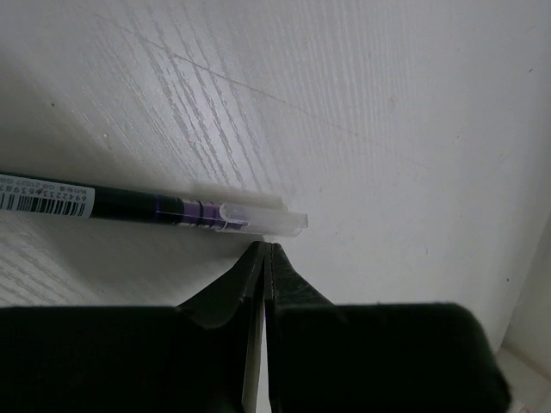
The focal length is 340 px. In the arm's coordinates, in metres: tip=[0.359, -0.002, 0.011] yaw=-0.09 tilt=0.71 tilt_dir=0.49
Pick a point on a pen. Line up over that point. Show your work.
Pen: at (23, 194)
Going straight down, the gripper lands at: (260, 244)
Gap right in the picture ≈ -0.074 m
Gap up in the picture ≈ 0.052 m
Picture right, in the arm's axes = (cos(yaw), sin(yaw)) = (cos(-0.09), sin(-0.09)) = (0.996, -0.090)
Picture up, in the arm's axes = (-sin(yaw), cos(yaw)) = (0.090, 0.996)
Move = gap right × picture right + gap up × picture up = -0.074 × (0.996, -0.090) + 0.052 × (0.090, 0.996) = (-0.069, 0.058) m
New position = tip + move = (0.359, -0.002) + (-0.069, 0.058) = (0.290, 0.056) m
Distance to move = √((-0.069)² + 0.058²) = 0.090 m
Lined up before the move (within 0.02 m)? 0.090 ≥ 0.02, so no
